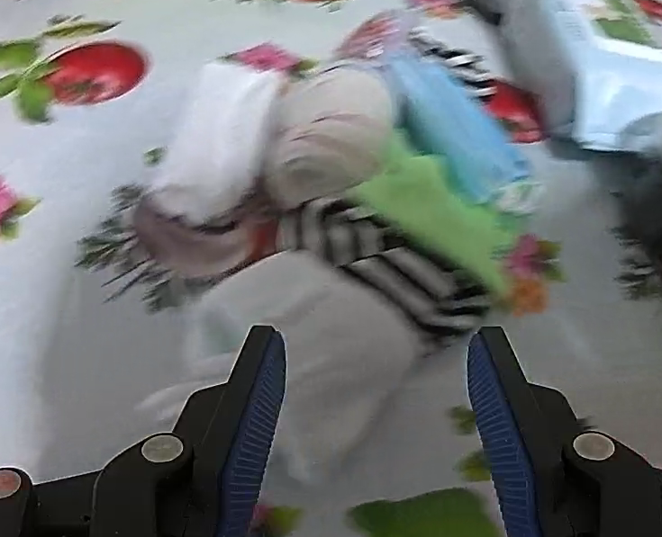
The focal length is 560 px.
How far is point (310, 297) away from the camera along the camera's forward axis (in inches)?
6.07

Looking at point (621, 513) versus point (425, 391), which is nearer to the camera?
point (621, 513)

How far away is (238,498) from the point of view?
8.2 centimetres

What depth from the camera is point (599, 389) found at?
0.664 ft

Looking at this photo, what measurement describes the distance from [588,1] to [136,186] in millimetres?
281

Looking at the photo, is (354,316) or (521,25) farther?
(521,25)

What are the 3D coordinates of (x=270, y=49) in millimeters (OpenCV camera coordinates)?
(-39, -135, 322)

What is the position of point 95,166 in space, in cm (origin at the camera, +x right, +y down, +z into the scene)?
(-11.4, -4.6, 24.7)

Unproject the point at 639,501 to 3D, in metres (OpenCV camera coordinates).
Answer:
(0.042, 0.034, 0.065)

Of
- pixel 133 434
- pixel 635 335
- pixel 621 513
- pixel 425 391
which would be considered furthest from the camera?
pixel 635 335

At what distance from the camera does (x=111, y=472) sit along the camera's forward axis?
76 mm

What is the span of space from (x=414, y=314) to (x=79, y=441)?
0.414ft

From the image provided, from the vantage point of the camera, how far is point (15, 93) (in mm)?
274

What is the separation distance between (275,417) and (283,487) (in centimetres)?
7.3

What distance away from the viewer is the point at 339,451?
0.534 ft

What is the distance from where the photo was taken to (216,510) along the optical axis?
0.075 meters

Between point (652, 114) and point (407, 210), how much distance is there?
166 millimetres

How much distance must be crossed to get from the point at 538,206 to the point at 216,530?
23.5 cm

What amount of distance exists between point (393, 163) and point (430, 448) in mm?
114

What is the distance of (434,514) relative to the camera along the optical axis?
0.169 metres

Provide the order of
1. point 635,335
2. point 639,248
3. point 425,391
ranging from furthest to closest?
point 639,248, point 635,335, point 425,391

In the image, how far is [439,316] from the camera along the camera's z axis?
0.198m

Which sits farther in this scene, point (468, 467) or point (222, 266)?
point (222, 266)
